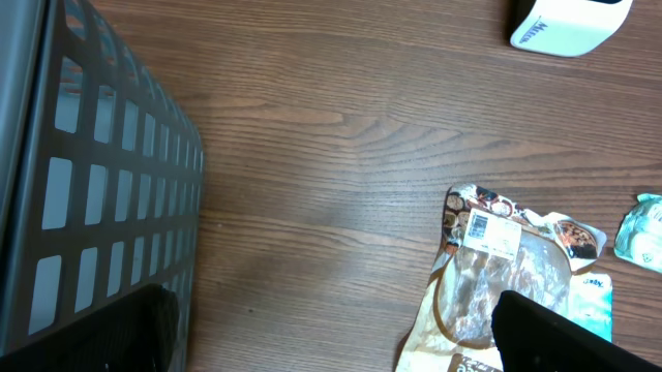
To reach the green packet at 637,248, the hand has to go right.
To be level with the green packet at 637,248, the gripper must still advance 21.0 centimetres.
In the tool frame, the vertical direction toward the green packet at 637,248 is down.
